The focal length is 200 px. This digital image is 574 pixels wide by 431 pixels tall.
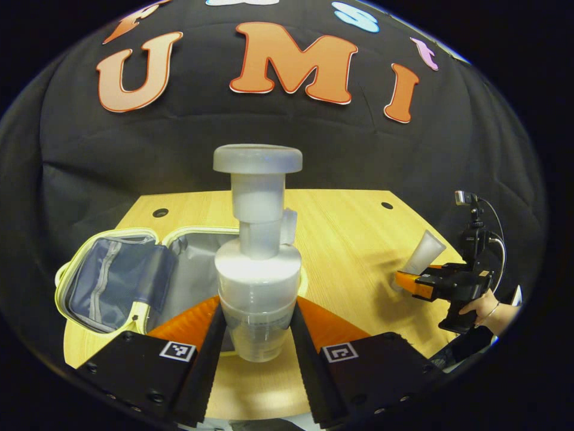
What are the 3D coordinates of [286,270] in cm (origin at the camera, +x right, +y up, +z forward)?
(0.0, -3.0, 9.0)

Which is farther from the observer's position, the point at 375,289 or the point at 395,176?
the point at 395,176

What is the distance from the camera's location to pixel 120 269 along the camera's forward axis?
0.277 meters

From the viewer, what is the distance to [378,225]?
2.048 ft

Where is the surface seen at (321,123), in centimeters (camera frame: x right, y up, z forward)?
(12.7, 34.4, 56.5)

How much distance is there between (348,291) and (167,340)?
15.91 inches

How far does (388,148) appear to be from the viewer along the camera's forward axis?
0.690m

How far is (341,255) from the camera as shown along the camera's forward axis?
48.2 cm

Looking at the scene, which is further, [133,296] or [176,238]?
[176,238]

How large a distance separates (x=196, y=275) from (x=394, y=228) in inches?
25.49

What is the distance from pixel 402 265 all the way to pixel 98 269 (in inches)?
31.17

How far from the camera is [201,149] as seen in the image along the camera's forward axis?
0.543 meters

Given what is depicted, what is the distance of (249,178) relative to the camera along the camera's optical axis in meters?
0.074

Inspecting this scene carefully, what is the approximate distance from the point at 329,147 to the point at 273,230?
25.44 inches

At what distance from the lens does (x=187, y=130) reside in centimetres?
47.9

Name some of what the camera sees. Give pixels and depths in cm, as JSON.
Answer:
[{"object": "pale-yellow zip suitcase", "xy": [116, 281], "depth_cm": 24.8}, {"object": "translucent white pump bottle", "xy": [257, 263], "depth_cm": 8.9}]

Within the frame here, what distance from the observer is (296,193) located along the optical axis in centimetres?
74.0

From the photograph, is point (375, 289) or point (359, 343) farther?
point (375, 289)
